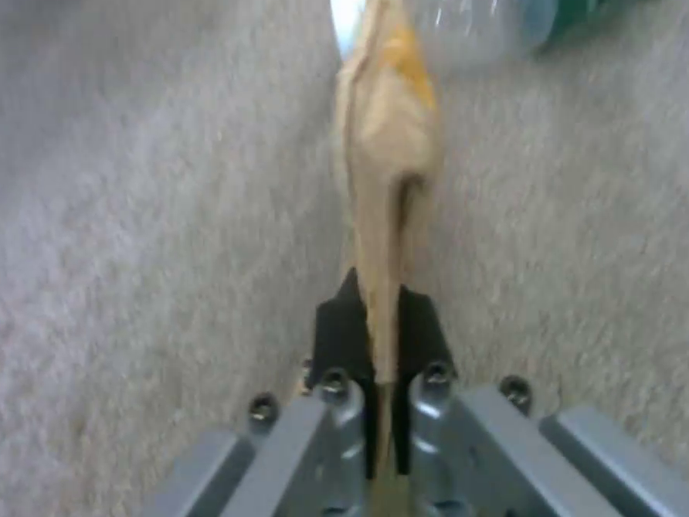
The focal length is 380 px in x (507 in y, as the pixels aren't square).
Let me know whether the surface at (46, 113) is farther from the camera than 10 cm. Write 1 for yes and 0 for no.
1
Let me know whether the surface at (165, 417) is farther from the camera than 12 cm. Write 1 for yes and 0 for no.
1
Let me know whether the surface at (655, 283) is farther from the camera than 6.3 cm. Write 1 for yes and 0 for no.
1
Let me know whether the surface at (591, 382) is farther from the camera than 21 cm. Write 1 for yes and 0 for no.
0
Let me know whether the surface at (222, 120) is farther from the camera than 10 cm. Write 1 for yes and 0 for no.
1
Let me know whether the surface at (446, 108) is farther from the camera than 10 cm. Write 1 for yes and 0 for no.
1
